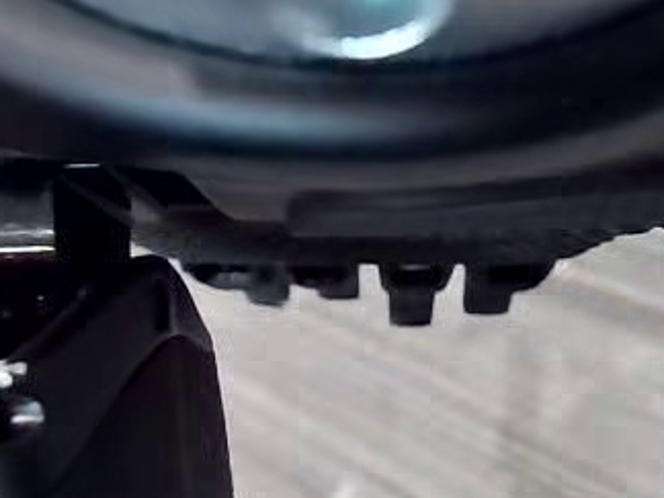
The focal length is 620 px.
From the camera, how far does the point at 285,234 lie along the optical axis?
0.234 feet

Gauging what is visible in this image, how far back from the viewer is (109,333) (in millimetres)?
56

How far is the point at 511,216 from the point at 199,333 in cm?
3.8

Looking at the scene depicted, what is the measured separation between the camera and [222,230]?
70 mm

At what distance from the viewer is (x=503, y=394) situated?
575mm

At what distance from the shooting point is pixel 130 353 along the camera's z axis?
0.06 metres

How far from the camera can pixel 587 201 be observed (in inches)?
2.62

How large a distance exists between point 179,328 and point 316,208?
2.0cm

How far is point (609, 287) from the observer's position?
1.931 feet

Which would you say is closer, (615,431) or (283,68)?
(283,68)

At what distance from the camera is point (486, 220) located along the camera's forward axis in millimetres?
69

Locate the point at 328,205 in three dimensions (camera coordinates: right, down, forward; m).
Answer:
(0.000, -0.004, 0.065)

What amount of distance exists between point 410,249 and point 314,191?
18mm

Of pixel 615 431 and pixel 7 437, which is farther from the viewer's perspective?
pixel 615 431

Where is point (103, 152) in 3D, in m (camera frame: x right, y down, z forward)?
(-0.020, -0.008, 0.056)

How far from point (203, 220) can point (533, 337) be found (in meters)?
0.57

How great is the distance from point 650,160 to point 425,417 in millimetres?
557

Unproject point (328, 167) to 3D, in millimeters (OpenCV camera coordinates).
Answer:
(0, -7, 57)

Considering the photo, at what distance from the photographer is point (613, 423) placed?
534mm
